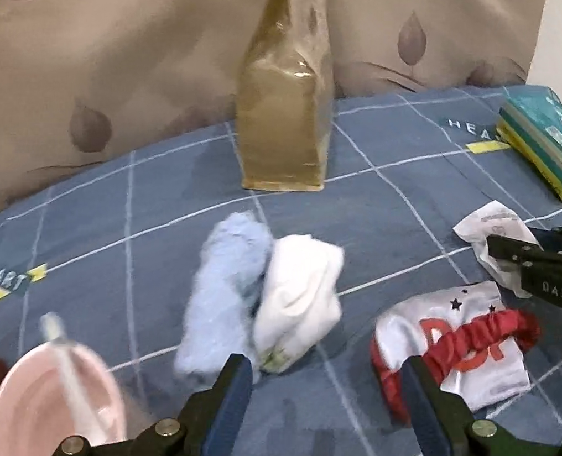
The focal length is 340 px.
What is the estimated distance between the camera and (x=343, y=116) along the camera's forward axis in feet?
1.372

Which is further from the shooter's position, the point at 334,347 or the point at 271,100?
the point at 271,100

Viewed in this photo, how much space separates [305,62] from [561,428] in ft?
1.046

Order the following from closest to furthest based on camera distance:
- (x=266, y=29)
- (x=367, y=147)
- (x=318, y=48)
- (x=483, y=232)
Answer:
(x=266, y=29)
(x=483, y=232)
(x=318, y=48)
(x=367, y=147)

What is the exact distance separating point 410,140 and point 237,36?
242mm

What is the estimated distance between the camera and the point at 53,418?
5.68 inches

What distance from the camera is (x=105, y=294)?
0.257 meters

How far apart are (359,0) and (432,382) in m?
0.439

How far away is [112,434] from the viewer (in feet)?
0.483

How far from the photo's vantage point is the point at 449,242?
0.262 meters

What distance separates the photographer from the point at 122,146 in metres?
0.410

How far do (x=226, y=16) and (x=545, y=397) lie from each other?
0.473 metres

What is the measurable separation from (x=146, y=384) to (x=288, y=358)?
4.02 inches

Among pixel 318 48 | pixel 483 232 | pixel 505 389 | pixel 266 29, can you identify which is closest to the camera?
pixel 505 389

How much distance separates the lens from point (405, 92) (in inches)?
18.35

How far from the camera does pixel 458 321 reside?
0.611 ft

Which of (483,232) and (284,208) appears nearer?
(483,232)

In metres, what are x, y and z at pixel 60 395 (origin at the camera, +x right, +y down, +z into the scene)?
(-0.130, 0.088, 0.146)

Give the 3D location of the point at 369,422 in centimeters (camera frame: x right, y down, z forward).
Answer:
(5.0, 11.4, 17.1)

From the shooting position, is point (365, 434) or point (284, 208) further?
point (284, 208)

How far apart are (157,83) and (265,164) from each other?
19.7 centimetres

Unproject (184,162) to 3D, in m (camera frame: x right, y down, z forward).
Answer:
(-0.111, -0.076, 0.374)

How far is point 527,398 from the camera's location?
0.159 m
